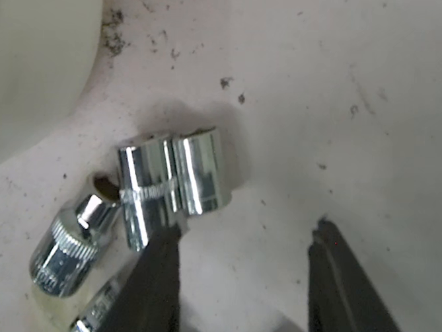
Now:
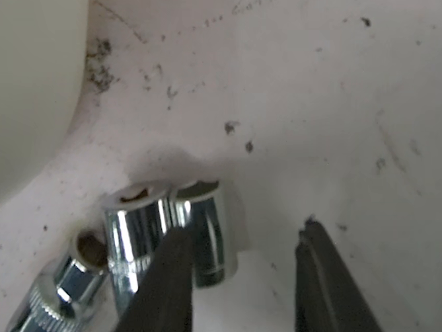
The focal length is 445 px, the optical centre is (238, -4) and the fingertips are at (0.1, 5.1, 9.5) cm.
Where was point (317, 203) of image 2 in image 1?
[300, 146]
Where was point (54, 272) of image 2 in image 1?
[74, 206]
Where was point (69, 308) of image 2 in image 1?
[87, 234]
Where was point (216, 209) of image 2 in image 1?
[213, 149]
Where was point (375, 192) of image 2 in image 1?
[350, 134]
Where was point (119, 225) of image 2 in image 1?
[128, 160]
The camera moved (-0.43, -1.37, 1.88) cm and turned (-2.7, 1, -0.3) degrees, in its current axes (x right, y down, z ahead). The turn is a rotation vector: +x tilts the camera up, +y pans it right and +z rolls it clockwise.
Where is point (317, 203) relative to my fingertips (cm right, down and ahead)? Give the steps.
Same point in image 1: (300, 146)
Lens distortion: small
With the camera's turn undone = (300, 146) rotated by (2.7, -1, 0.3) degrees = (291, 123)
Shift in y = 123 - 203 = -80 px
Pixels from centre = 123 - (-4) = 127 px
Depth = (focal length * move down - pixels from centre * move ahead) / shift = (445 * (-1.37) - 127 * 1.88) / (-80) = (-609.65 - 238.76) / (-80) = -848.41 / (-80) = 10.6 cm
Right of the camera ≈ 1.9 cm
Down from the camera ≈ 4.6 cm
Offset = (right, down, depth) - fingertips = (1.9, 4.6, 10.6) - (0.1, 5.1, 9.5) = (1.8, -0.5, 1.1) cm
Would closing now pinch that exact spot? maybe
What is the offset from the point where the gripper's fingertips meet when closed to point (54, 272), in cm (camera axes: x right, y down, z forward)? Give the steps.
Same point in image 1: (74, 206)
Lens distortion: small
With the camera's turn undone = (74, 206) rotated by (2.7, -1, 0.3) degrees = (68, 181)
Shift in y = 181 - 272 = -91 px
Pixels from centre = 181 - (-4) = 185 px
Depth = (focal length * move down - pixels from centre * move ahead) / shift = (445 * (-1.37) - 185 * 1.88) / (-91) = (-609.65 - 347.8) / (-91) = -957.45 / (-91) = 10.5 cm
Right of the camera ≈ -4.4 cm
Down from the camera ≈ 6.1 cm
Offset = (right, down, depth) - fingertips = (-4.4, 6.1, 10.5) - (0.1, 5.1, 9.5) = (-4.5, 1.0, 1.0) cm
Would closing now pinch that exact spot? maybe
